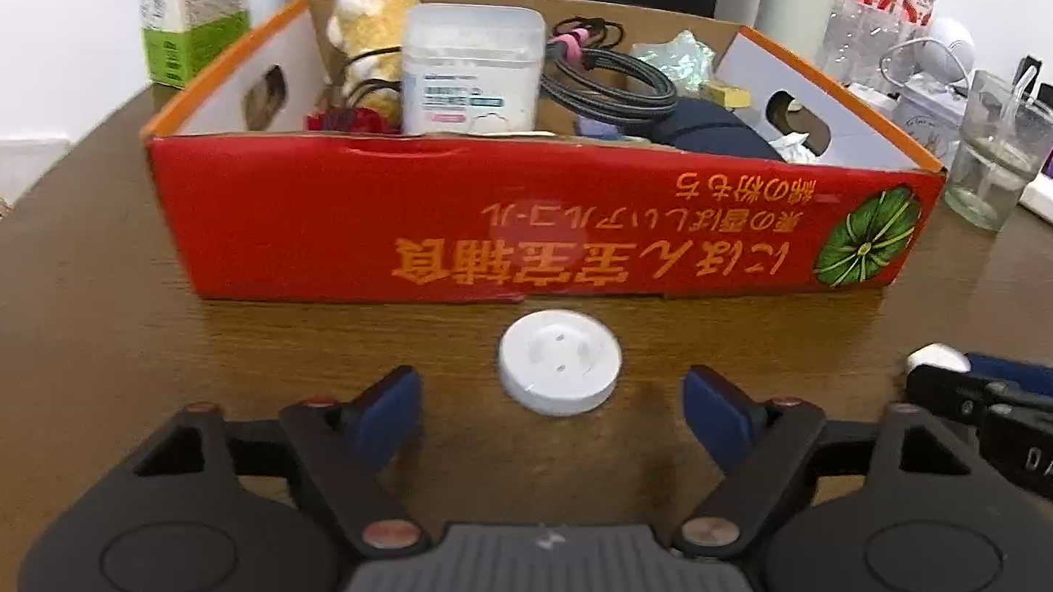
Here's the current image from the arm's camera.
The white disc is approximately four centimetres in width.
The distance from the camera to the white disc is seventeen centimetres.
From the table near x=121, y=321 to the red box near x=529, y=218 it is seventeen centimetres.
